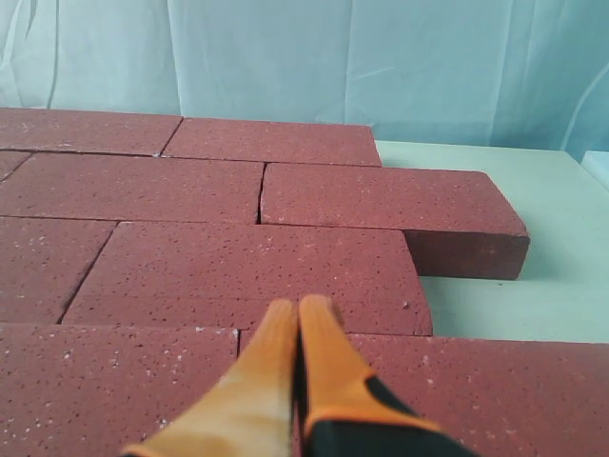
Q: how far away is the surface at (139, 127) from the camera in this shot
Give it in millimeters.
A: 553 millimeters
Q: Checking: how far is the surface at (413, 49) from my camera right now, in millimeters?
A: 635 millimeters
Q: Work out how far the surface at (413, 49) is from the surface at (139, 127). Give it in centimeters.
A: 36.9 centimeters
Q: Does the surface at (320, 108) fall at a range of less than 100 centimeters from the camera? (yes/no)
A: Yes
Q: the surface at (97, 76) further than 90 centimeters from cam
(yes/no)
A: No
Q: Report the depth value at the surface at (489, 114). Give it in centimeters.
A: 67.1 centimeters
